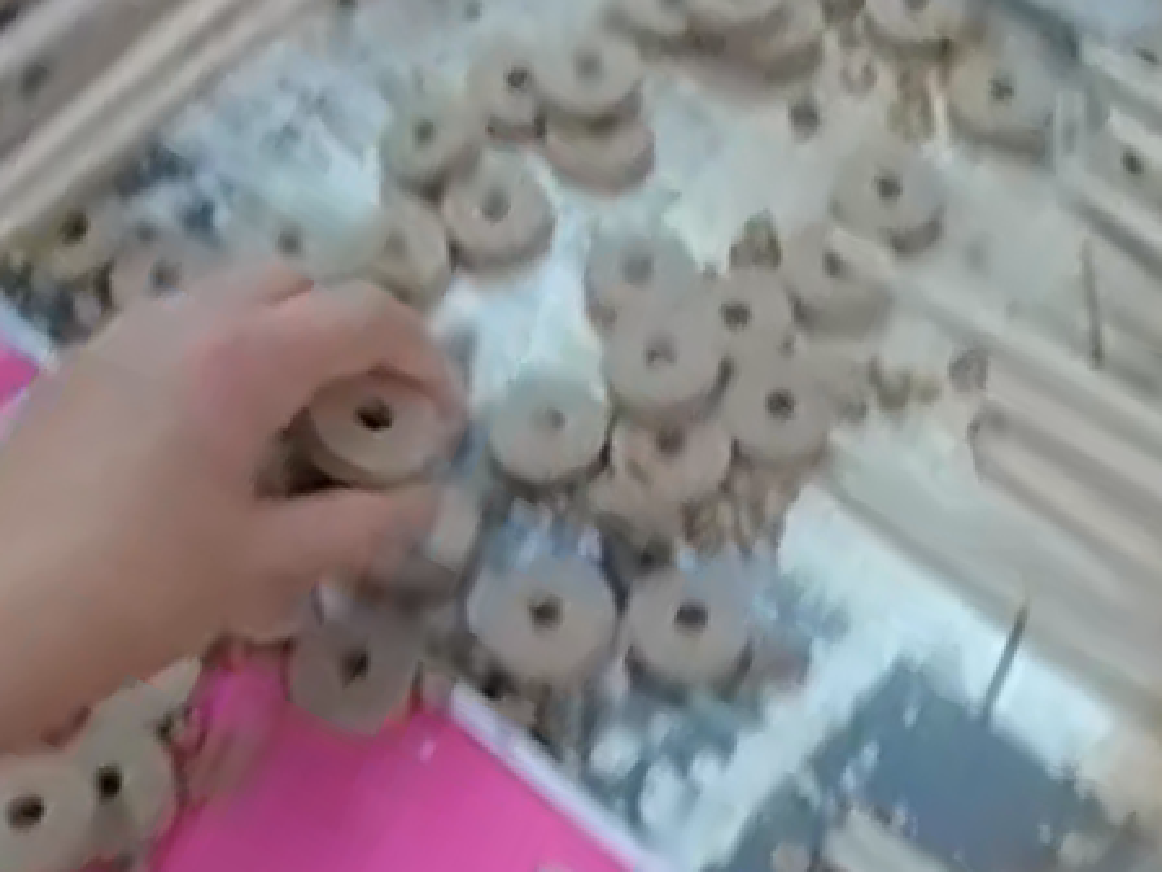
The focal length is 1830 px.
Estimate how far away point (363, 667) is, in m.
0.494
